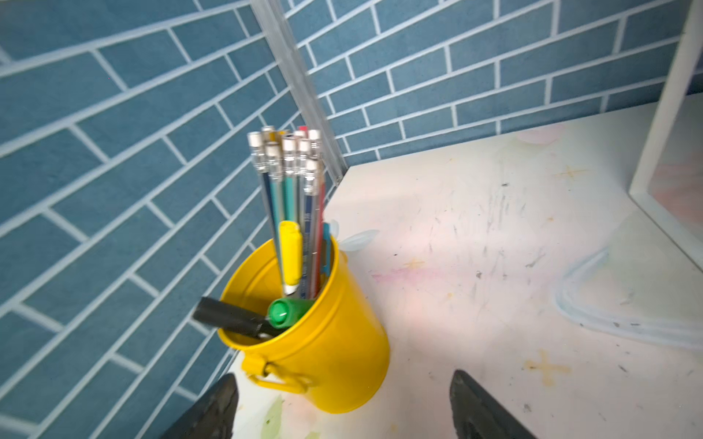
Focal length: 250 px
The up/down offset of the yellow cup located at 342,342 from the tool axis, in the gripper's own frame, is 4.4 centimeters down.
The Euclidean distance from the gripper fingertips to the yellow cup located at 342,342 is 6.8 centimeters.
